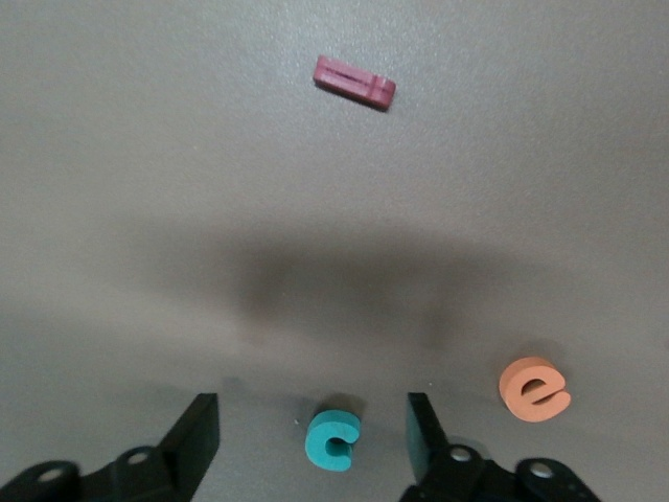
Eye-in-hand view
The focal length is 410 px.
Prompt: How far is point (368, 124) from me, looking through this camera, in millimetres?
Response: Approx. 147 mm.

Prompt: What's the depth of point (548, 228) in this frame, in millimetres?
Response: Approx. 153 mm.

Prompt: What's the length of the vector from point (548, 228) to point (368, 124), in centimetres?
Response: Approx. 7.9 cm.

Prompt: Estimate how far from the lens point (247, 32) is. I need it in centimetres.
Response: Approx. 14.1 cm.

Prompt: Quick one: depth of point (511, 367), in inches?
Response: Approx. 6.5 in.

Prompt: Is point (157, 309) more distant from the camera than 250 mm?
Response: Nope.

